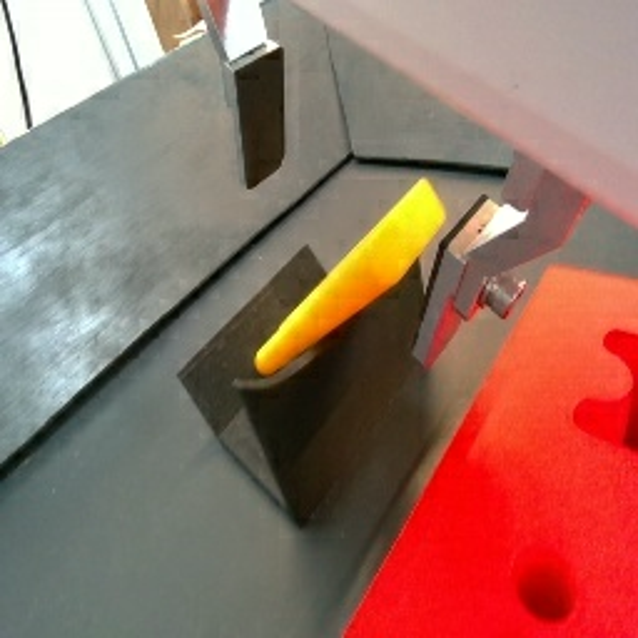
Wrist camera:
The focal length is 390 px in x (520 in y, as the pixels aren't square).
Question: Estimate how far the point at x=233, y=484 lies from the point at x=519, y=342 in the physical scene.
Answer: 0.161 m

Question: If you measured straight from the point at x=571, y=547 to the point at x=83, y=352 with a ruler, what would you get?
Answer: 0.352 m

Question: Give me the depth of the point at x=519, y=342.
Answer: 0.158 m

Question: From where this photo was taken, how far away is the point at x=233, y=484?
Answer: 0.226 m

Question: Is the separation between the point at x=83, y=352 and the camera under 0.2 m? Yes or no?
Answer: no

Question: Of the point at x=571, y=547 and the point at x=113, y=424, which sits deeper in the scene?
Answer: the point at x=113, y=424

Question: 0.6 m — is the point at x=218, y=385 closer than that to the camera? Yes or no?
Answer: yes

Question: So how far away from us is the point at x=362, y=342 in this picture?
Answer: 0.201 m

